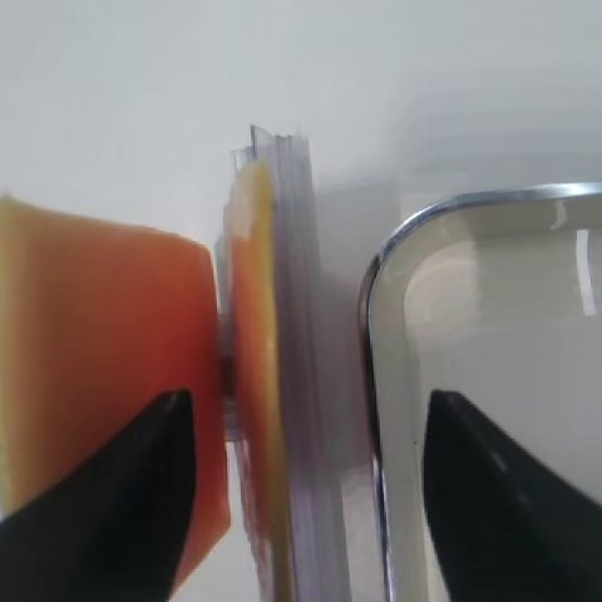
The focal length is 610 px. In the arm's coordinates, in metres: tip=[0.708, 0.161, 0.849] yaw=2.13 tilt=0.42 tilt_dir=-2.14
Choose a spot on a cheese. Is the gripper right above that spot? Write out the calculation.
Cheese: pixel (90, 365)
Going straight down, the gripper lands at: (309, 417)
Error right in the picture ≈ -0.036 m
Error up in the picture ≈ 0.012 m
Picture right, in the arm's axes = (cos(yaw), sin(yaw)) = (cos(2.13), sin(2.13)) = (-0.531, 0.848)
Picture up, in the arm's axes = (-sin(yaw), cos(yaw)) = (-0.848, -0.531)
Move = error right * picture right + error up * picture up = -0.036 * (-0.531, 0.848) + 0.012 * (-0.848, -0.531) = (0.009, -0.037) m
New position = tip + move = (0.708, 0.161) + (0.009, -0.037) = (0.717, 0.124) m
Length of the move = sqrt(0.009^2 + (-0.037)^2) = 0.038 m
Lined up (within 0.02 m)? 0.038 >= 0.02, so no
